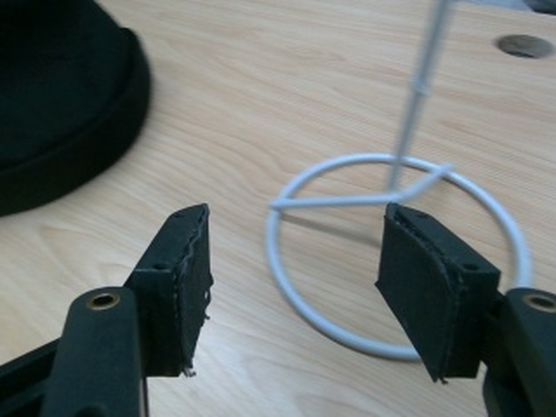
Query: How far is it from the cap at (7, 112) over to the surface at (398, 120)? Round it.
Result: 27 cm
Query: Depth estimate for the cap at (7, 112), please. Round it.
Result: 23 cm
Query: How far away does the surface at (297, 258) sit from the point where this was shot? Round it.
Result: 21 cm
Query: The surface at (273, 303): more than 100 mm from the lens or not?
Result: Yes
